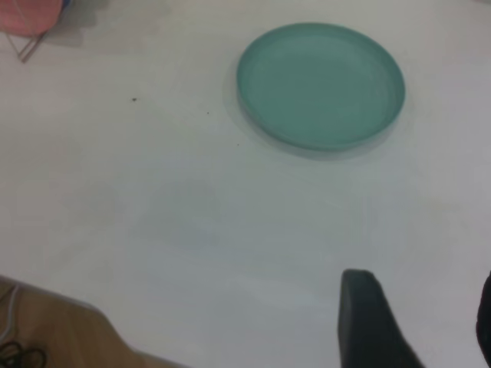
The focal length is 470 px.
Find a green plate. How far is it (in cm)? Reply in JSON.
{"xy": [319, 84], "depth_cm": 57.6}
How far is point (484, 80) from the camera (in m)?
0.59
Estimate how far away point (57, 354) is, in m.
1.29
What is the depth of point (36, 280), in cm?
44.7
